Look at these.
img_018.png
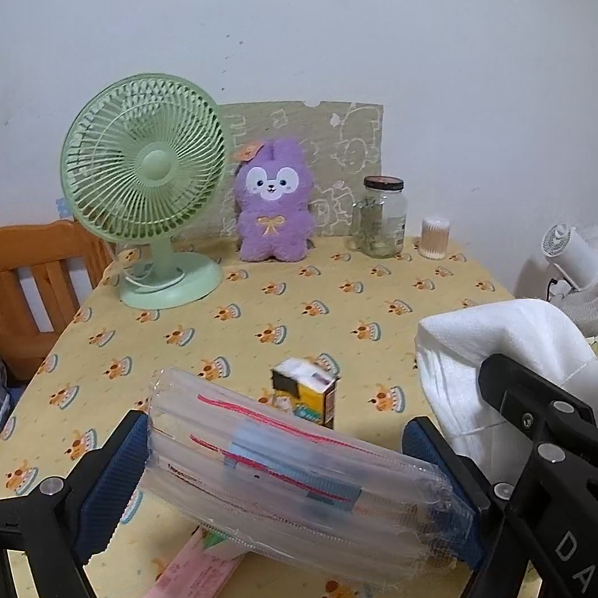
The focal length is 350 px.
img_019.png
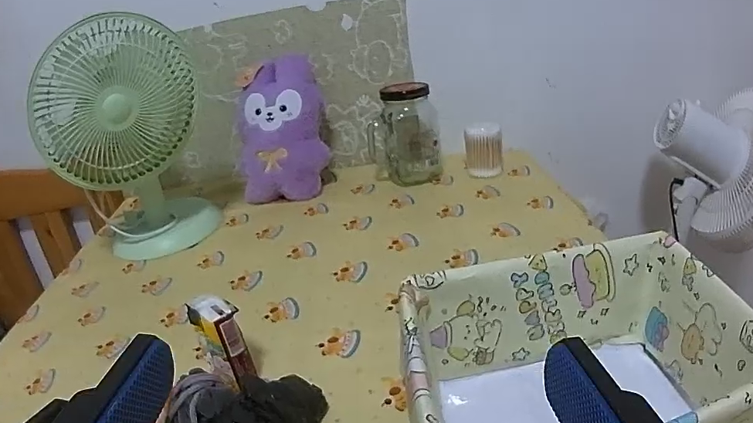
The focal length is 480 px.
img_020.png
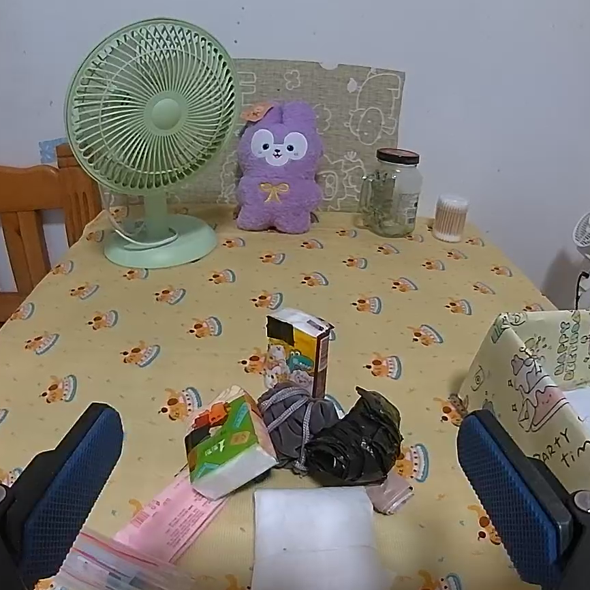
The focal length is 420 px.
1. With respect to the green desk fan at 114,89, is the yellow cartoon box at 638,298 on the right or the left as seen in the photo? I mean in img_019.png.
right
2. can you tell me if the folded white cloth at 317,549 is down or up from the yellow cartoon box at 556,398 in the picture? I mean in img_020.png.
down
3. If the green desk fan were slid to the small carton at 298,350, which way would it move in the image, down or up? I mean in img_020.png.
down
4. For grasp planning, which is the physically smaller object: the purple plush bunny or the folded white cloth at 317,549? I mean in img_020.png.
folded white cloth
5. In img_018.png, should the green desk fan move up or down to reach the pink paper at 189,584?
down
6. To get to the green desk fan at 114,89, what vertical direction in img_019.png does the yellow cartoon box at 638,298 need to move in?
up
